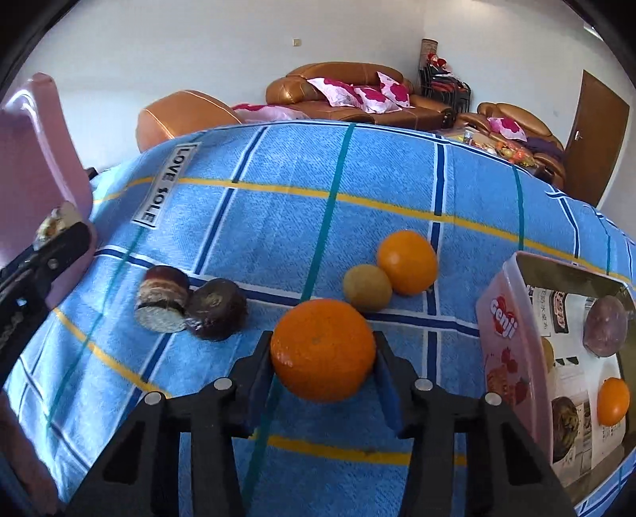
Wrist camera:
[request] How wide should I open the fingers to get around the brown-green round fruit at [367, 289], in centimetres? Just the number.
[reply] 3
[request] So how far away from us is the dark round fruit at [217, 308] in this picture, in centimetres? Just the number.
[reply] 12
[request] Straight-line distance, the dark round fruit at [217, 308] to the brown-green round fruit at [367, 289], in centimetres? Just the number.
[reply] 8
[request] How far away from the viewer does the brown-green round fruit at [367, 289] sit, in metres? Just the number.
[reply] 0.13
